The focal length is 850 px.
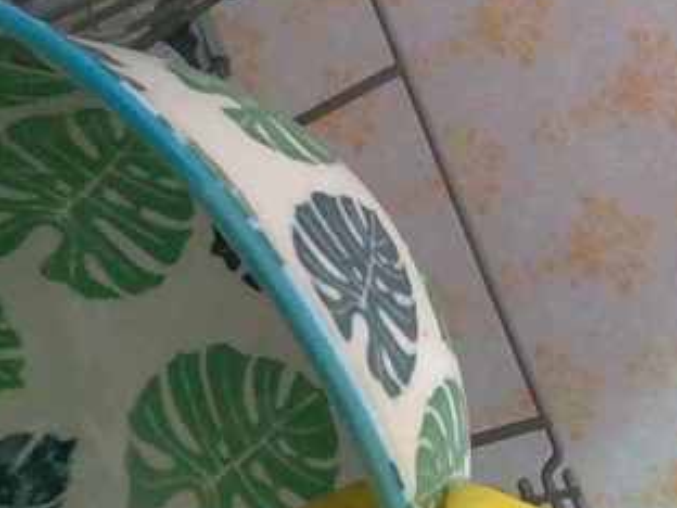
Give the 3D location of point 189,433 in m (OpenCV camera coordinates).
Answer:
(-0.026, 0.032, 0.158)

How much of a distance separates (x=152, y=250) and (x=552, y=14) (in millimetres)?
374

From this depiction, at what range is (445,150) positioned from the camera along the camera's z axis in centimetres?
51.1

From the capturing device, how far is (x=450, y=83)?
0.504m

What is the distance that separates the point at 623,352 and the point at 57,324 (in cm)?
37.7

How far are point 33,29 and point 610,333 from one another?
1.431 feet

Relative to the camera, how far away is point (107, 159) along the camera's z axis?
0.138 meters

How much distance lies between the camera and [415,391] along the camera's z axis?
0.085 metres

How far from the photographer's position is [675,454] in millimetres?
461

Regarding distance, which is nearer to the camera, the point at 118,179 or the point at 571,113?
the point at 118,179

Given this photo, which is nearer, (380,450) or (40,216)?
(380,450)

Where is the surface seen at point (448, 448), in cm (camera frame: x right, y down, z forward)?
(1.2, 2.0, 8.9)

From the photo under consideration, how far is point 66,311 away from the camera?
6.25 inches

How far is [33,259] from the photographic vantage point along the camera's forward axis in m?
0.154

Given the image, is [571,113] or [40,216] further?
[571,113]

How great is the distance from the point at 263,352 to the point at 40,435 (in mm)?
47

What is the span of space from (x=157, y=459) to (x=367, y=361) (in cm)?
9.4

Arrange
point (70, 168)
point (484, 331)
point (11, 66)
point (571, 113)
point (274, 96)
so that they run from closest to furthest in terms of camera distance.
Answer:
point (11, 66) < point (70, 168) < point (571, 113) < point (484, 331) < point (274, 96)

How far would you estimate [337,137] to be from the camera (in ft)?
1.806

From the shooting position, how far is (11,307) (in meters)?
0.157

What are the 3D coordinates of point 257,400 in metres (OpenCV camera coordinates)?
(-0.014, 0.025, 0.151)

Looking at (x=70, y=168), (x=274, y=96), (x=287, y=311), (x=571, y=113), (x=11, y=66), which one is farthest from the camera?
(x=274, y=96)

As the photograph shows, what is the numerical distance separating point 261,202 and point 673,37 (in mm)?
414
